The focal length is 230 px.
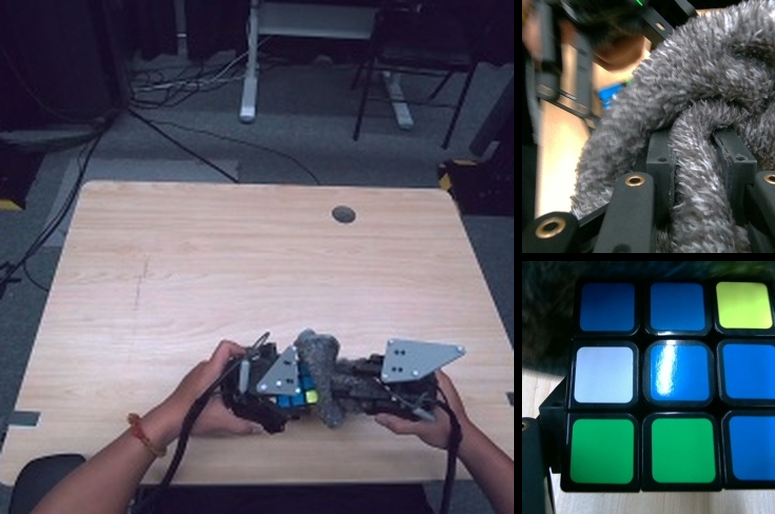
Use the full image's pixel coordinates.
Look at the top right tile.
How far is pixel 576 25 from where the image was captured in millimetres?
141

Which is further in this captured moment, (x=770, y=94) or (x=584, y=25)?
(x=584, y=25)

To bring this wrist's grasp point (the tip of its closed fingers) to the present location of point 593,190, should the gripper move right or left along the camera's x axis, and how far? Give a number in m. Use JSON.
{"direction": "left", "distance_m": 0.041}

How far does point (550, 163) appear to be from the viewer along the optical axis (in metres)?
0.237

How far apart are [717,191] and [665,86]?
3.9 cm

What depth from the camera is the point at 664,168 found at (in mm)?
70

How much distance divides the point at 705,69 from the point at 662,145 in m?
0.031

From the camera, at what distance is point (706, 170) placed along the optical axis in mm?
74

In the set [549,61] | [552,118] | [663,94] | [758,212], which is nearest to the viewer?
[758,212]

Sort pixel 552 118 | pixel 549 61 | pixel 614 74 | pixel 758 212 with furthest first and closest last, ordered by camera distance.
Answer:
pixel 614 74
pixel 552 118
pixel 549 61
pixel 758 212

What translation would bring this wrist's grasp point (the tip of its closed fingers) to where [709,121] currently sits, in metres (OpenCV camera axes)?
(0.002, -0.010, -0.026)

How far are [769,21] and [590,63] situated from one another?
10.1cm

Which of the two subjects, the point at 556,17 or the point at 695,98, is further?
the point at 556,17

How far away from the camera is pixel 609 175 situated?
87mm

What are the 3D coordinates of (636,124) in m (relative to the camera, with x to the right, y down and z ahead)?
(-0.004, -0.001, 0.084)

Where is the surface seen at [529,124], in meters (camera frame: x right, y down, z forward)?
(-0.233, -0.005, 0.477)

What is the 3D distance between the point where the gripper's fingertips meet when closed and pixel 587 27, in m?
0.094

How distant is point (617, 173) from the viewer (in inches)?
3.41

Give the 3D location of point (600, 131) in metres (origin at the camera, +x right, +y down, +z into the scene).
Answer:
(-0.018, 0.002, 0.087)

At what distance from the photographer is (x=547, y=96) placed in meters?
0.136

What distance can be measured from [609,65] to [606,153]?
0.418 ft

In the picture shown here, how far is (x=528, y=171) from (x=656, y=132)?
0.875 ft

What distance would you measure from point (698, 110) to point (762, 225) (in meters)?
0.044

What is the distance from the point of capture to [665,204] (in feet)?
0.233

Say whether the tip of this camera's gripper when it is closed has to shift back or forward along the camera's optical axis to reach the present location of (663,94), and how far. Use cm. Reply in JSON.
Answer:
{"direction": "back", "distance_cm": 2.9}

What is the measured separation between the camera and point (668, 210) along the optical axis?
7.1cm

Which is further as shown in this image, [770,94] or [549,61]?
[549,61]
